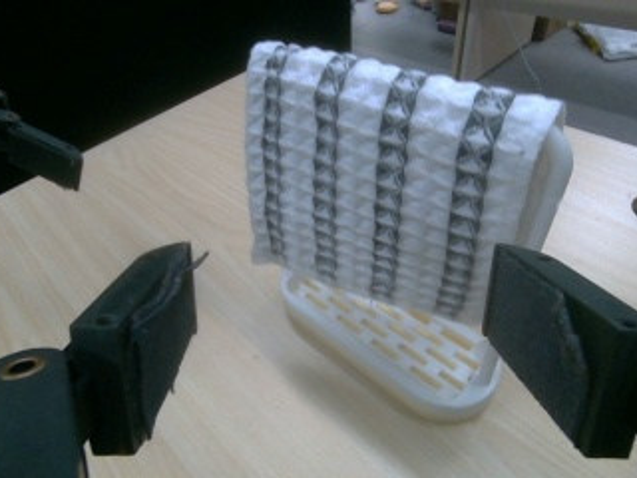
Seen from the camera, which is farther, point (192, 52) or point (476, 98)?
point (192, 52)

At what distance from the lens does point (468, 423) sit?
10.41 inches

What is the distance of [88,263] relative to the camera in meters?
0.390

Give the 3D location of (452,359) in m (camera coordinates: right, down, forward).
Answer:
(0.086, 0.078, 0.282)

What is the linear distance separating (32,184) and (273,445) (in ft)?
1.409

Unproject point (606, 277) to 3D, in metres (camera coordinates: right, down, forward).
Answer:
(0.214, 0.029, 0.330)

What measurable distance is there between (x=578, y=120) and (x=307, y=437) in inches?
65.73

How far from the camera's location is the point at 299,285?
1.094ft

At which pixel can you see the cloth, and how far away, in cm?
(397, 190), 18.6 cm

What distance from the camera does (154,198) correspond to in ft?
1.478

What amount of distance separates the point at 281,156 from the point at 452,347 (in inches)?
6.73

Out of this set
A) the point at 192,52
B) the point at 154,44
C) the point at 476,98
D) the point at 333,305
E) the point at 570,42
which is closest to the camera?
the point at 476,98

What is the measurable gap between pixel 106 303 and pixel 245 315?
10.68 inches

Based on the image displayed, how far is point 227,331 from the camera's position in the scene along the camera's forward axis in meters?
0.326

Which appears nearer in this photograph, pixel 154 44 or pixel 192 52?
pixel 154 44

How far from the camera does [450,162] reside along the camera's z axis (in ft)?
0.533

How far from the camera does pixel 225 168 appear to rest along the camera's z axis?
47.7 cm

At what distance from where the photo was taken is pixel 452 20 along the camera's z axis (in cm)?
222.2
